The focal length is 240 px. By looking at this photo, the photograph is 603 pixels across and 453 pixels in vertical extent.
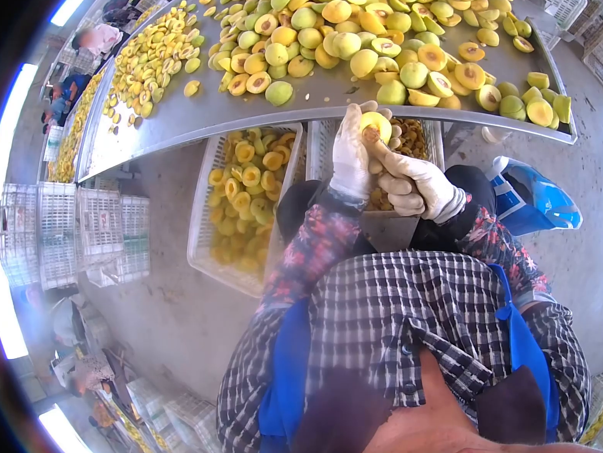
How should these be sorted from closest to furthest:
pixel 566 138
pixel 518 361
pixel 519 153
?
pixel 518 361
pixel 566 138
pixel 519 153

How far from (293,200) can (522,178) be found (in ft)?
2.04

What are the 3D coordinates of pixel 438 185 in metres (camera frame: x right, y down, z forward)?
(0.184, -0.058, 0.280)

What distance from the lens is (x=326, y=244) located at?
13.34 inches

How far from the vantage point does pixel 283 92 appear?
0.45 meters

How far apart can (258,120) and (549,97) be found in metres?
0.63

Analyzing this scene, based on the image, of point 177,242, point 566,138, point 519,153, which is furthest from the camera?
point 177,242

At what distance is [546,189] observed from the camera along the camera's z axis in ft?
1.31

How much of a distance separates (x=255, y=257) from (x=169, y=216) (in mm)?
764

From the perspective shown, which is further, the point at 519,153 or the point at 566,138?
the point at 519,153

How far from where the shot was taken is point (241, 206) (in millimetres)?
710

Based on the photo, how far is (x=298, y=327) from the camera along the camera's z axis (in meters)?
0.25

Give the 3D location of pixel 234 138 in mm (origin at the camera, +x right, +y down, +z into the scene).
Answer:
(-240, -297, 751)

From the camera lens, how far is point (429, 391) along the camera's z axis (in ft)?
0.47

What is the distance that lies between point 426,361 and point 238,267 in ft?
2.36

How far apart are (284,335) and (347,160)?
23.1 cm

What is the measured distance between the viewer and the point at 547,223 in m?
0.34

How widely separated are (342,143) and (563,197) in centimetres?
64.5

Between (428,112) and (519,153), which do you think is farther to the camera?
(519,153)

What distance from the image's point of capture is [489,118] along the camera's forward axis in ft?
0.92

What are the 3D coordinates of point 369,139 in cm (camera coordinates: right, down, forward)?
(9.3, -12.4, 31.0)

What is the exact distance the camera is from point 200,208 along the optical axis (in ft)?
2.54
